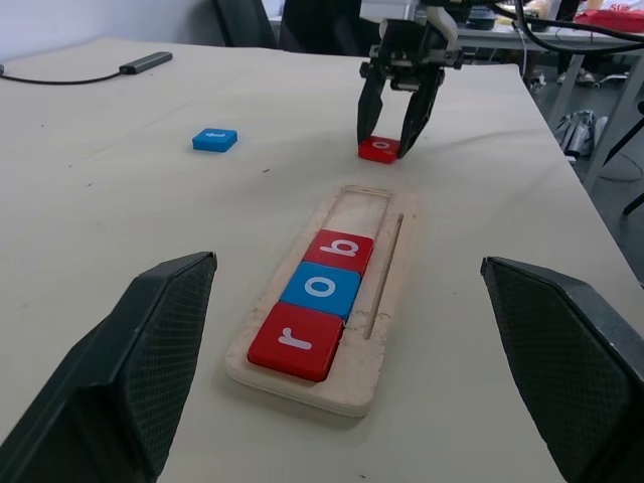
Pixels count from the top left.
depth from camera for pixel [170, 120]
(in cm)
The distance from the camera to pixel [170, 120] is 40.3 cm.

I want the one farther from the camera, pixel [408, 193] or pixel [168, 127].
Of pixel [408, 193] and pixel [168, 127], the camera is farther from pixel [168, 127].

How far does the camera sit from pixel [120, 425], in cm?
Pixel [120, 425] has a depth from the camera of 5.9 cm.

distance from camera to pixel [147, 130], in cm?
Along the camera's viewing axis, pixel [147, 130] is 38.0 cm out.

